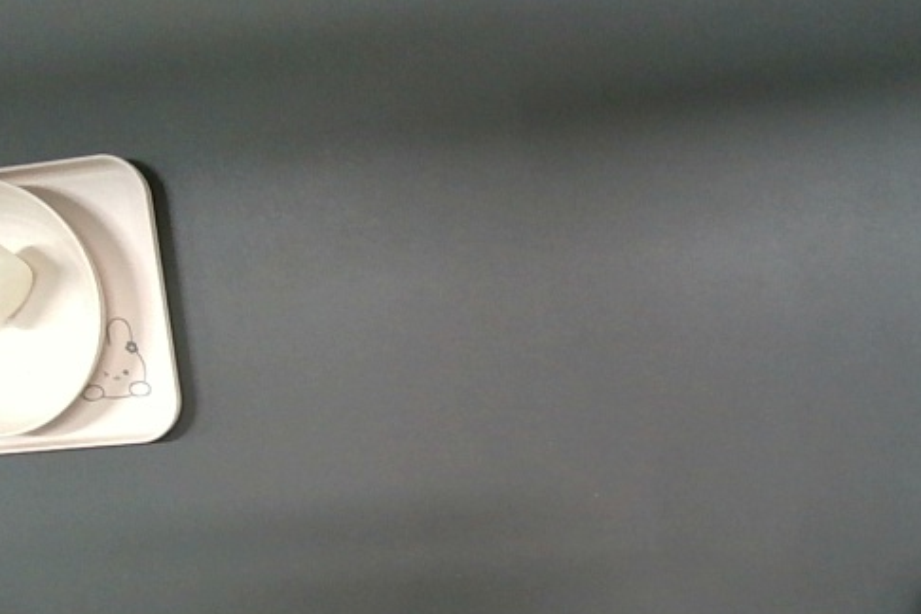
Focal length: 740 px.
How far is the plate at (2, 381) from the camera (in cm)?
59.4
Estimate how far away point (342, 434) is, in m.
0.566
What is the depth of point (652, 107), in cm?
51.3
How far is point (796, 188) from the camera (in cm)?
50.8
